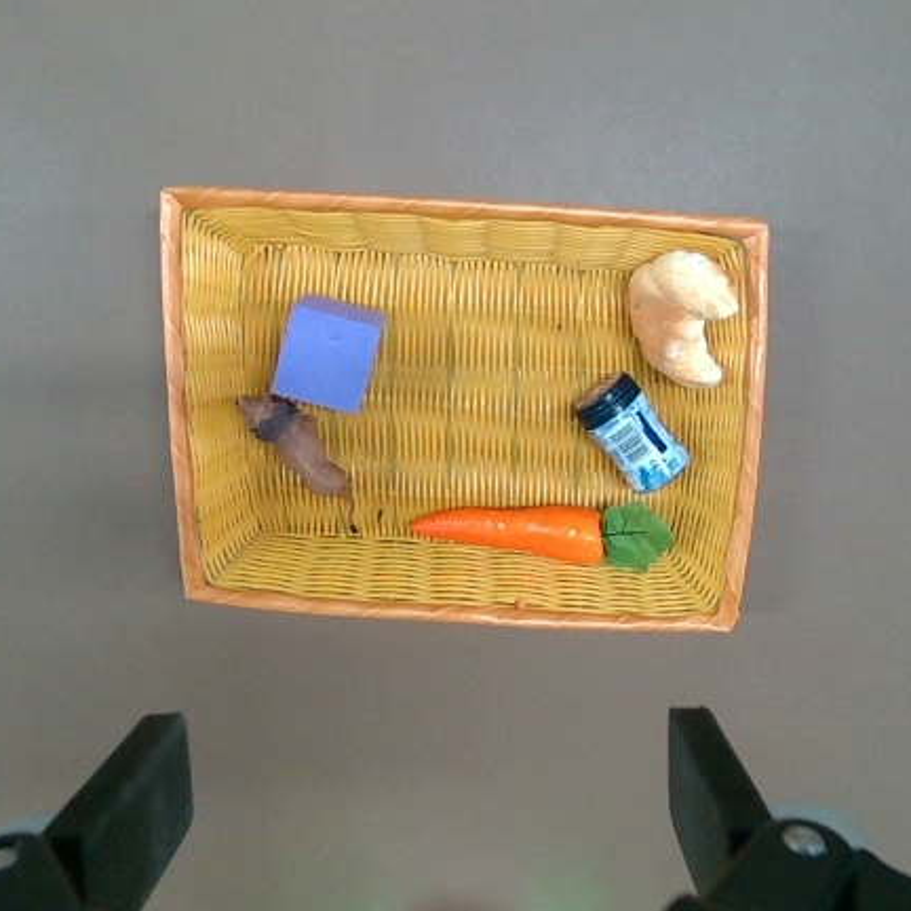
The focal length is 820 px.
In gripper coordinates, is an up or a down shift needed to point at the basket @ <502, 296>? up
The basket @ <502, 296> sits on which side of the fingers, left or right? right
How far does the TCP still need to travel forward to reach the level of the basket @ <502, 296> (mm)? 437 millimeters
